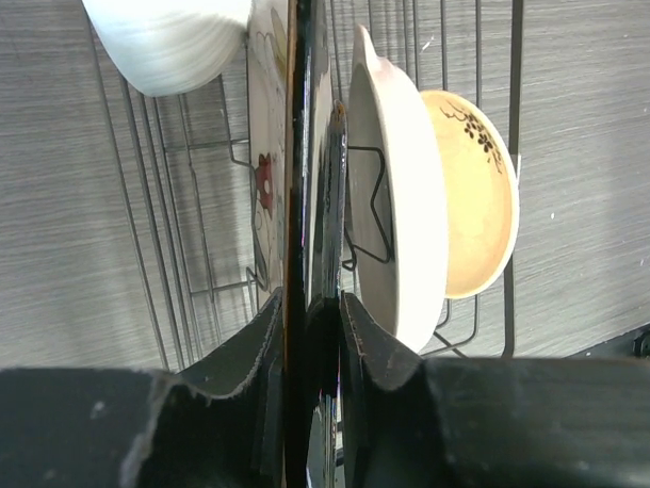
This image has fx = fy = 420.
**Question:** Which sits in front relative to the camera, the point at (9, 227) or the point at (185, 64)?
Options: the point at (9, 227) | the point at (185, 64)
**Answer:** the point at (185, 64)

**Question:** Please report the distance between the lens and the point at (642, 148).
Options: 0.950 meters | 0.497 meters
**Answer:** 0.497 meters

**Question:** What depth does the camera see the point at (242, 0) at?
Options: 0.395 meters | 0.206 meters | 0.108 meters
**Answer:** 0.206 meters

**Question:** Which is the far one, the point at (233, 329) or the point at (587, 234)?
Options: the point at (587, 234) | the point at (233, 329)
**Answer:** the point at (587, 234)

**Question:** what is distance of the point at (163, 293) to the camera
Options: 0.328 meters | 0.165 meters
**Answer:** 0.328 meters

